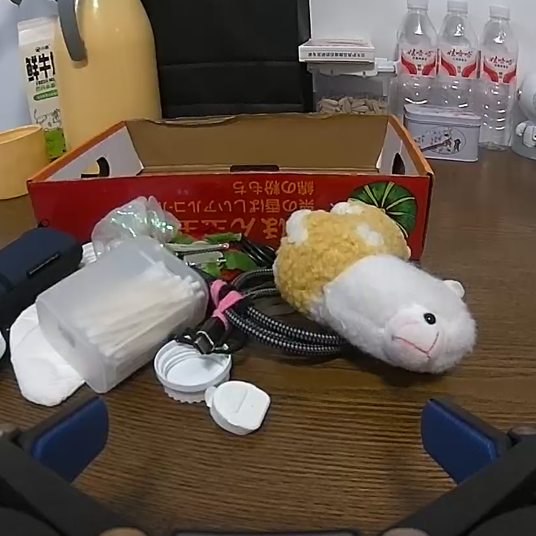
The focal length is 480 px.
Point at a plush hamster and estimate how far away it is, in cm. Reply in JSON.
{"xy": [342, 267], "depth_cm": 24.5}
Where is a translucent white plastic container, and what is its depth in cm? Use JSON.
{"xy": [109, 316], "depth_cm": 24.6}
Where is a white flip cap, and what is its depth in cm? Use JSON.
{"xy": [238, 404], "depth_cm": 22.8}
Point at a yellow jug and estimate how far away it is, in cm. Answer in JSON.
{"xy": [105, 39], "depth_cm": 50.9}
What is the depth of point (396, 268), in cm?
24.3
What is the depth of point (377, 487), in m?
0.196
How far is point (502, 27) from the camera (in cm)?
57.9
